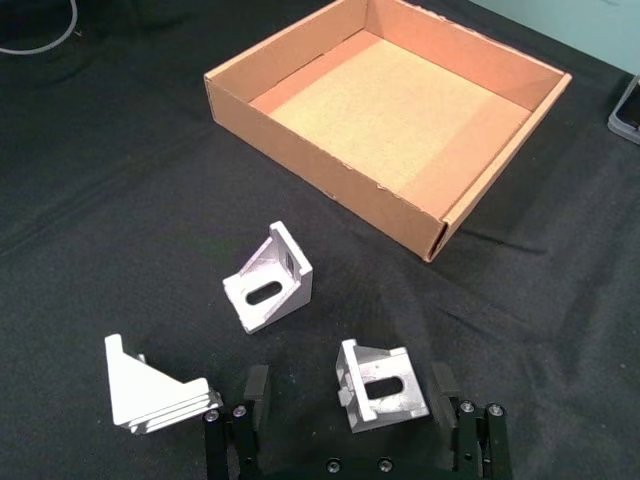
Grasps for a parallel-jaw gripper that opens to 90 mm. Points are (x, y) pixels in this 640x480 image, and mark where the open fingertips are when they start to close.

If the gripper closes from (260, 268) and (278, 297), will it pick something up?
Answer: No

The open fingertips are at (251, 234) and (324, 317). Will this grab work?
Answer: Yes

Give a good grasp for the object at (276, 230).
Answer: [[242, 248], [308, 320]]

